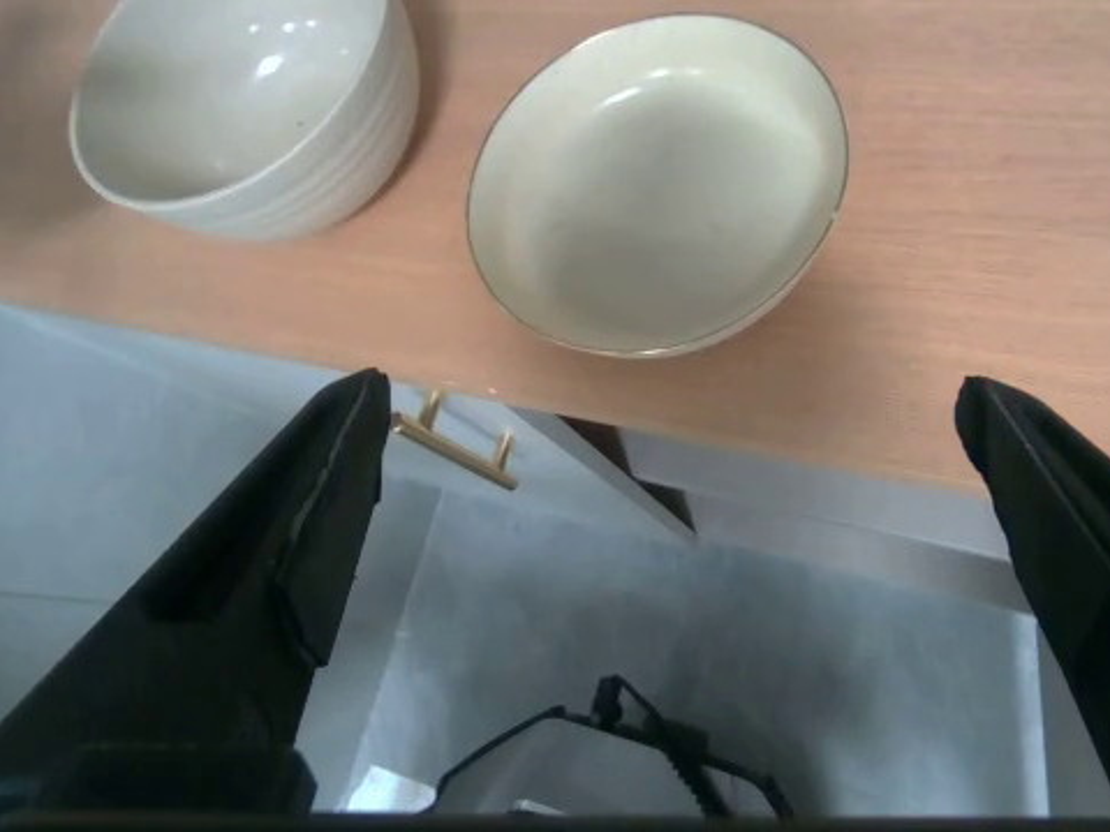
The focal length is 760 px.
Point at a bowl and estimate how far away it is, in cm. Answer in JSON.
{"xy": [243, 105], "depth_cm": 36.0}
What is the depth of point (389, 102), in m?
0.30
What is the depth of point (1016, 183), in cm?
27.3
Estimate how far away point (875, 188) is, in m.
0.29
